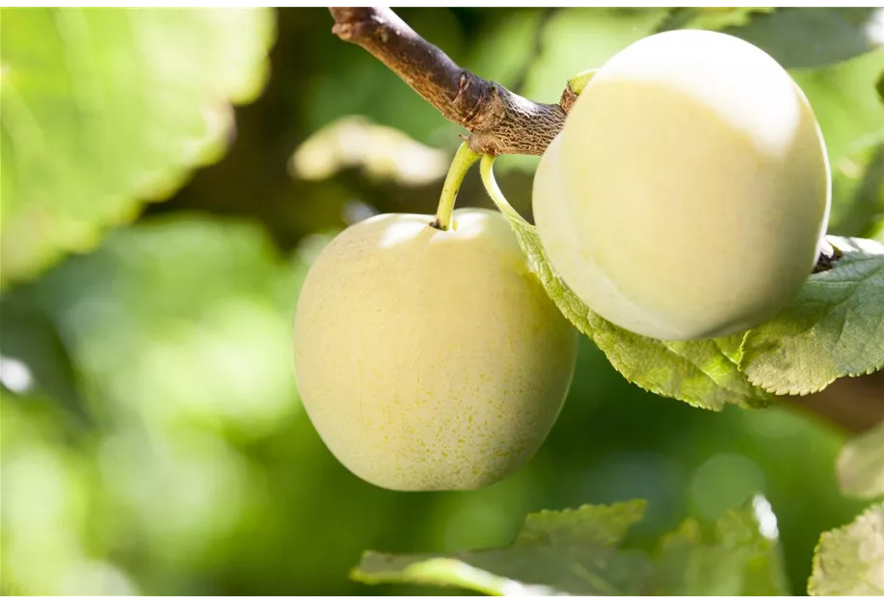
Judging by eye, the fruit stem at <453, 185> is 8 inches from the camera.
Judging by eye, the yellow-green plum at <686, 189> is 6 inches from the camera.
Judging by eye, the green leaf at <533, 559> is 8 inches from the camera.
Judging by eye, the spot at pixel <702, 353> is 7 inches from the camera.
Judging by eye, the spot at pixel <140, 134> is 11 inches from the camera.
